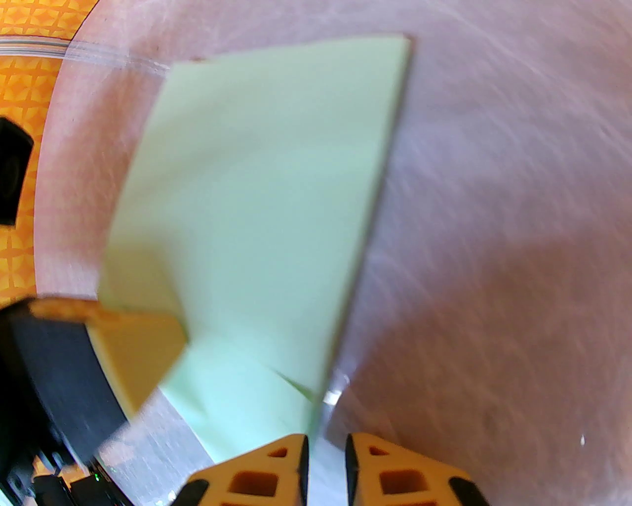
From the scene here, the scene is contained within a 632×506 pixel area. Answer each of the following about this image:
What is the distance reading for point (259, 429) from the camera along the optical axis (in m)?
0.111

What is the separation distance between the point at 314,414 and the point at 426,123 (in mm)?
88

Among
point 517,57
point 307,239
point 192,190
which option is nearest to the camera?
point 517,57

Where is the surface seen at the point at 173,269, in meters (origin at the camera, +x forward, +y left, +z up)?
(0.128, 0.062, 0.002)

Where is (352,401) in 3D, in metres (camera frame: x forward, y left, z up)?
(0.089, -0.009, -0.036)

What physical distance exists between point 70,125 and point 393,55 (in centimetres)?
35.1

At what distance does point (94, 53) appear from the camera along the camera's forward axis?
218mm

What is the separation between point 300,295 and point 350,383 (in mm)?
28

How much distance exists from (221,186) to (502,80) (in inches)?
3.64

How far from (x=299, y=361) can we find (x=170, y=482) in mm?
178

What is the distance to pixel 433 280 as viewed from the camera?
74 millimetres

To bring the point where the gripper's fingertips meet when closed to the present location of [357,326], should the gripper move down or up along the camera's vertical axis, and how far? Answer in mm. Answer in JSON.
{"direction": "up", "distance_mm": 35}

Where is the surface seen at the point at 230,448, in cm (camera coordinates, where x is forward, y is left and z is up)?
(12.4, 4.0, -7.5)

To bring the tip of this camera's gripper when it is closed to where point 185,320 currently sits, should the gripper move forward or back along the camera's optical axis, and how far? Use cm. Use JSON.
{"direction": "forward", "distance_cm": 3.6}

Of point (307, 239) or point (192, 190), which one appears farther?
point (192, 190)

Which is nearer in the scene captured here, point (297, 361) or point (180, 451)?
point (297, 361)

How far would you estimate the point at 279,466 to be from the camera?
68 mm

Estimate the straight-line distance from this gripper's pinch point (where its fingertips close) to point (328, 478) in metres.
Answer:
0.023

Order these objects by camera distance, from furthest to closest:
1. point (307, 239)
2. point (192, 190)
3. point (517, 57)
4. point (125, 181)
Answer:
point (125, 181) > point (192, 190) > point (307, 239) > point (517, 57)

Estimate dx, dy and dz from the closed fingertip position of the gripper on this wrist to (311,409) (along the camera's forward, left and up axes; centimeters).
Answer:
(0.7, 0.6, 0.7)

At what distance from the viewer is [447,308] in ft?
0.239

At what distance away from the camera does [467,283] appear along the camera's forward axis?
70 millimetres

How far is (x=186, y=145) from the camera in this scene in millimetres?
118

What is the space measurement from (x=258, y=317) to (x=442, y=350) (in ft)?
0.188

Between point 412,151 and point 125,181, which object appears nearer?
point 412,151

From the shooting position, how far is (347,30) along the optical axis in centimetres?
7.8

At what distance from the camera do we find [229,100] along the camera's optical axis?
0.342 ft
